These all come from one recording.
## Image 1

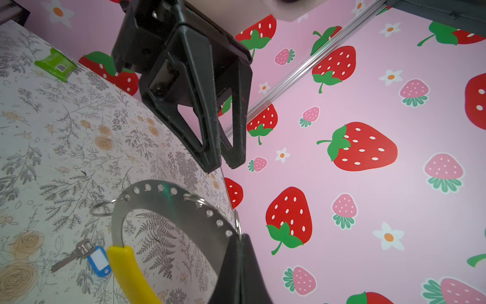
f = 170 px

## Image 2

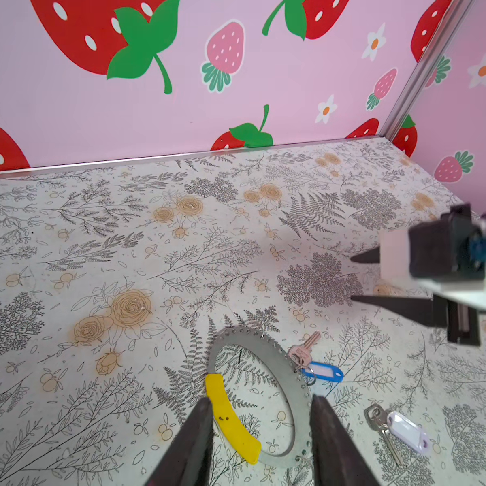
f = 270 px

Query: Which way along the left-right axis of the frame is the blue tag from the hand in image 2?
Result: right
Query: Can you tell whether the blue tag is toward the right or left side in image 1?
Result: left
